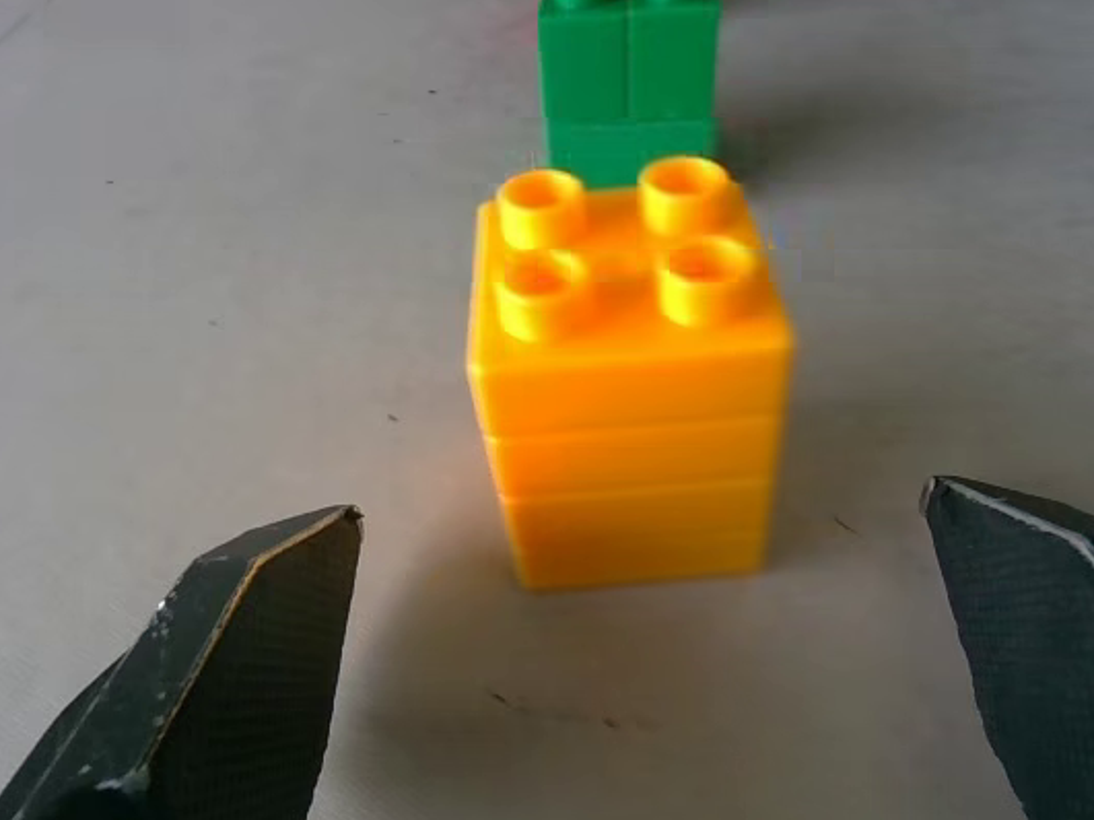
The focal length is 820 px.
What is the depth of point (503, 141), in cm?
18.1
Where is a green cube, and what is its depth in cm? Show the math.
Position in the image: (582, 17)
Edge pixels: (540, 54), (625, 54)
Size in the image = 625 − 540 = 85 px
Real size ≈ 1.5 cm
Distance from the camera = focal length × real size / size in the image = 820 × 1.5 / 85 = 14.5 cm
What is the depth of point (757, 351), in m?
0.082
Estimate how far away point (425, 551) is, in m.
0.113
